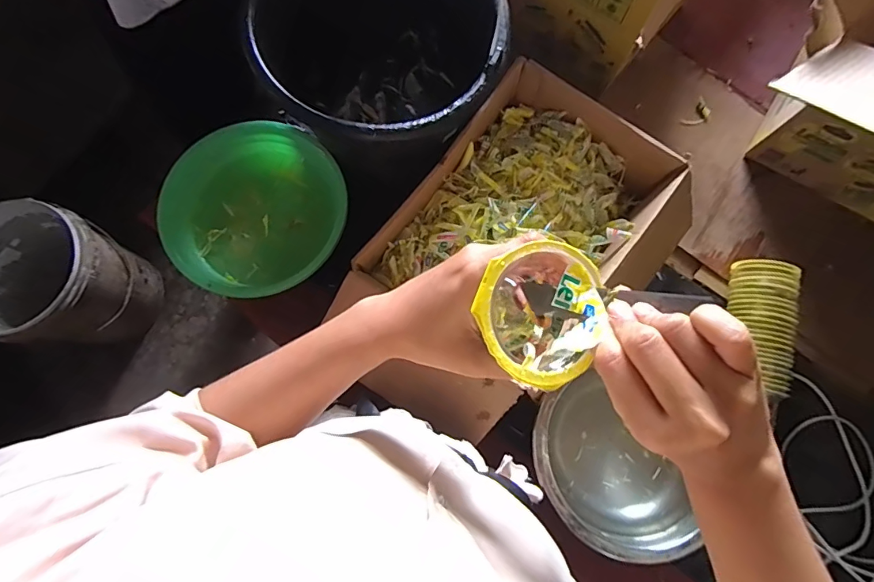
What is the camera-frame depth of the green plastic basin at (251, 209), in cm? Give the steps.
Edges: (156, 209), (347, 209)
True span across the line of sight ≈ 25.4 cm
Span in pixels = 347 - 156 = 191 px
Focal length ≈ 460 px
Distance = focal length · true span / span in pixels = 460 · 25.4 / 191 = 61.2 cm
